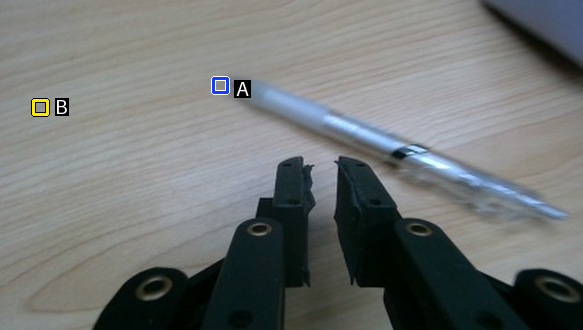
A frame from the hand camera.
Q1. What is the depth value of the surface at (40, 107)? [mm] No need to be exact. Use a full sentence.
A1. The range from the camera to the surface at (40, 107) is 146mm.

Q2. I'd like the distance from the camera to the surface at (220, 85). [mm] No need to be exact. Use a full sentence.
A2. The range from the camera to the surface at (220, 85) is 151mm.

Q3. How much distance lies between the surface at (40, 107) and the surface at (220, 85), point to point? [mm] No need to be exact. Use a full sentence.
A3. The 3D distance between the surface at (40, 107) and the surface at (220, 85) comes to 89mm.

